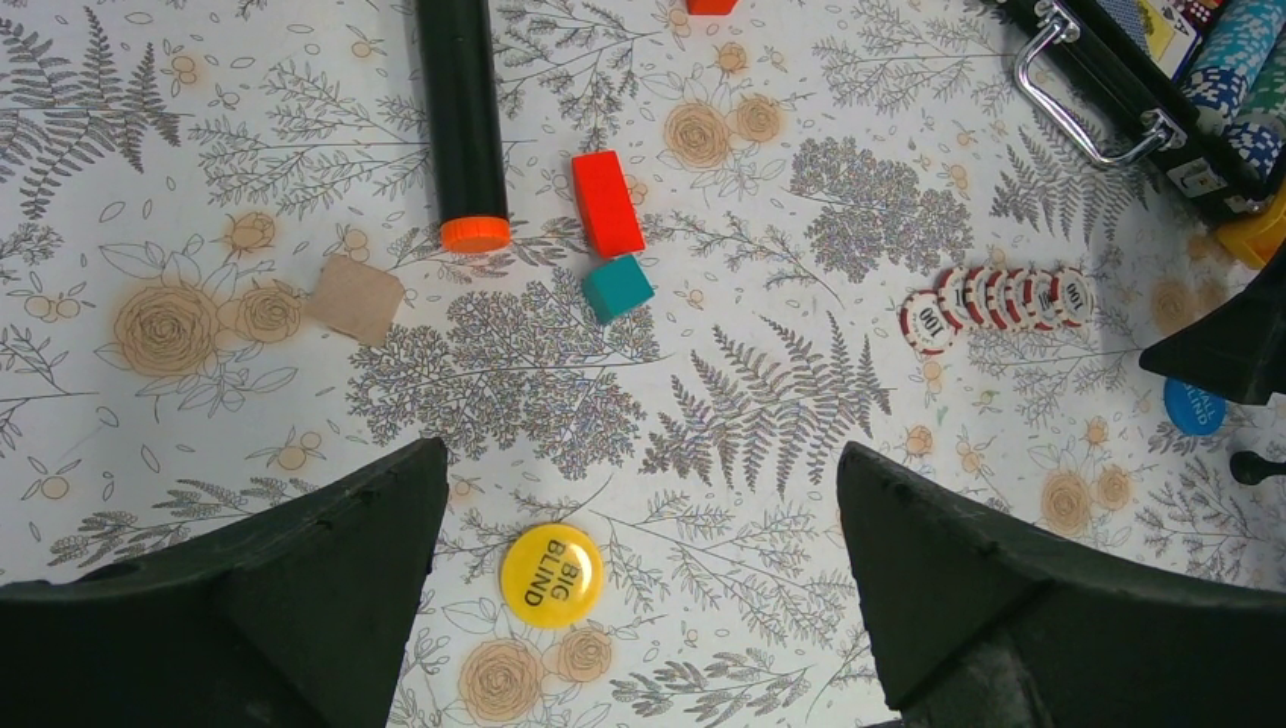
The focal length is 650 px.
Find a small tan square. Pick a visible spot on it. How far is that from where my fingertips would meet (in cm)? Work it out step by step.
Where the fingertips would meet: at (636, 453), depth ≈ 14.9 cm
Small tan square: at (354, 299), depth ≈ 28.5 cm
Ahead = object depth − fingertip depth = 28.5 − 14.9 = 13.6 cm
Right of the fingertips ≈ -12.6 cm
Down from the fingertips ≈ -5.0 cm
Straight-line distance = √(ahead² + right² + down²) = √(13.6² + (-12.6)² + (-5.0)²) = 19.2 cm
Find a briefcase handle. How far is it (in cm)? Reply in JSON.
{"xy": [1078, 106], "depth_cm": 45.5}
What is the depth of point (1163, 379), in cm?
44.8
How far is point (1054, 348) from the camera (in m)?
0.424
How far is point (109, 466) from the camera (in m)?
0.276
